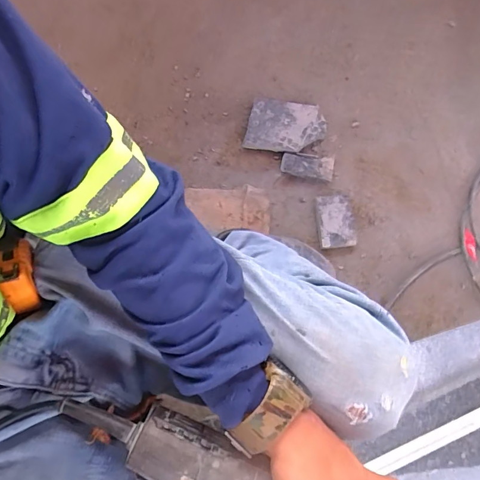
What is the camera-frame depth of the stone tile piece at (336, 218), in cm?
86.5
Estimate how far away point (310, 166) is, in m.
0.88
